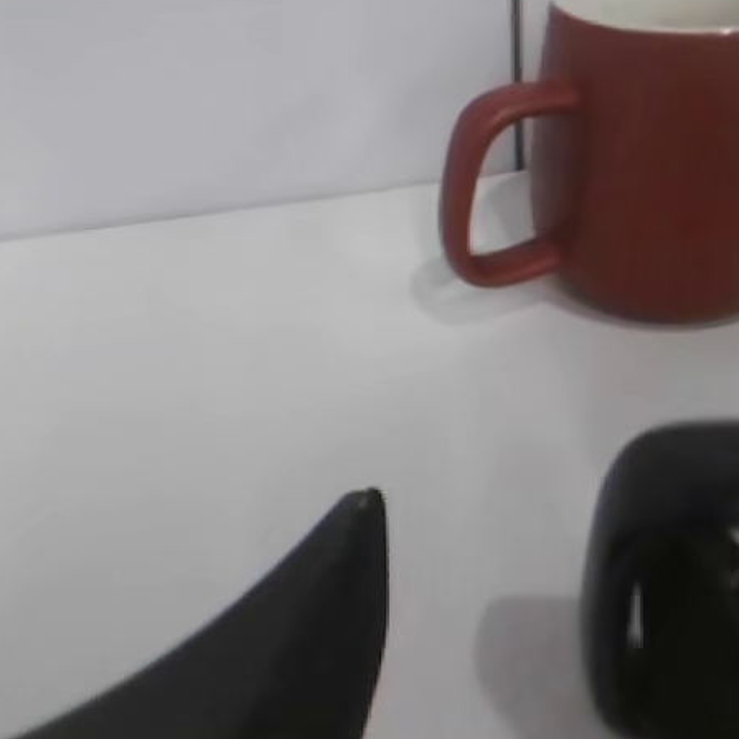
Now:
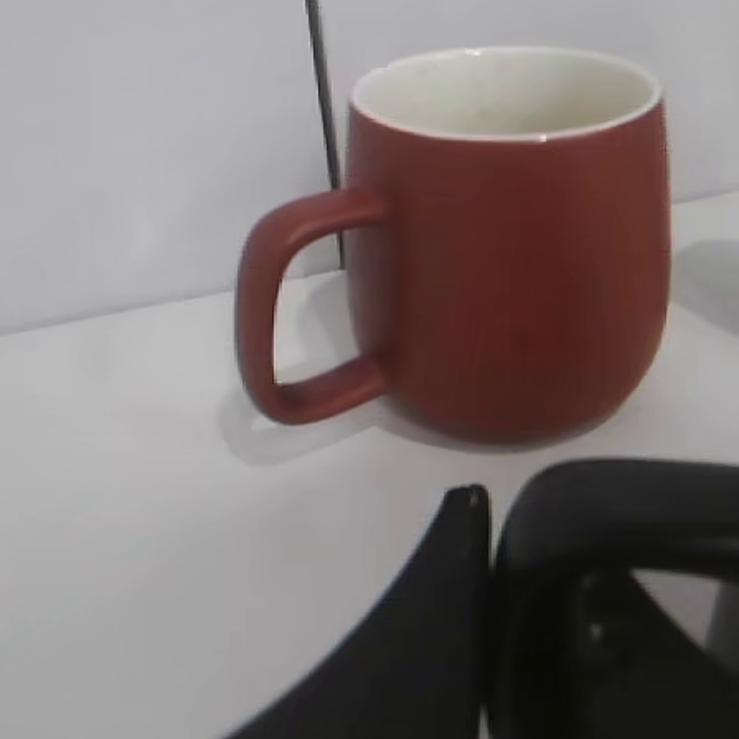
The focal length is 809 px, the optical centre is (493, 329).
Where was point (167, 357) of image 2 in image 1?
[368, 235]
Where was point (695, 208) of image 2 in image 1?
out of view
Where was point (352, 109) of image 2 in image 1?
[552, 6]
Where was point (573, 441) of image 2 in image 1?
[727, 326]
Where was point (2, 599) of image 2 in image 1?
[251, 403]
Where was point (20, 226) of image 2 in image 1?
[254, 116]
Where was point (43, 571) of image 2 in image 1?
[281, 386]
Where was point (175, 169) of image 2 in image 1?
[382, 70]
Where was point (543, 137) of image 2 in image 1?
[727, 30]
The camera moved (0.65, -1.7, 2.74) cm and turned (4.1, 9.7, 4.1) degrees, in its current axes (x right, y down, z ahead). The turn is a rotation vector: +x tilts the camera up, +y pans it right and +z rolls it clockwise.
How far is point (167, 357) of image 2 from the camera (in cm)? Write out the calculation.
Match in image 1: (368, 235)
Lens distortion: small
With the camera's turn undone = (368, 235) rotated by (-4.1, -9.7, -4.1) degrees = (219, 305)
Shift in x = 219 - 167 = 52 px
Pixels from centre = 219 - 493 = -274 px
Depth = (focal length · move right - pixels from centre · move ahead) / shift = (809 · 0.65 - (-274) · 2.74) / 52 = (525.85 - (-750.76)) / 52 = 1276.61 / 52 = 24.6 cm
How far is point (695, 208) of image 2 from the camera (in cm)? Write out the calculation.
Match in image 1: out of view, so can't triangulate
Estimated depth ≈ 34.2 cm
